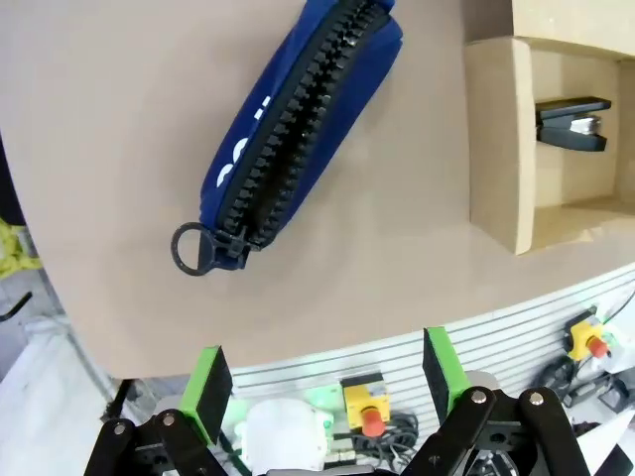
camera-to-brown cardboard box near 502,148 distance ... 262 mm
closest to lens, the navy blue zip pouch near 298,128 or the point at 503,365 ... The navy blue zip pouch near 298,128
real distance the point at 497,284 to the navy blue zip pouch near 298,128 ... 314 mm
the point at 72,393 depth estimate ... 1100 mm
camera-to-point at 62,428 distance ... 950 mm
